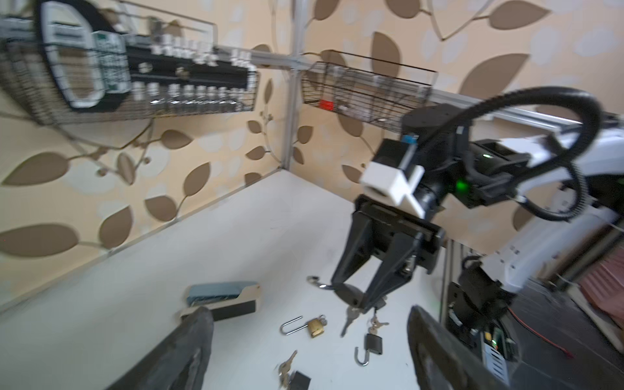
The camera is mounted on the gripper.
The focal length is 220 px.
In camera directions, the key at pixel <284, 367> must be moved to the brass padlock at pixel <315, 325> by 5.6 cm to the right, 3.7 cm up and 5.9 cm forward.
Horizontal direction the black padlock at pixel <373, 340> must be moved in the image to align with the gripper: left.
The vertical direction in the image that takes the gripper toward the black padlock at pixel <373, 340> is down.
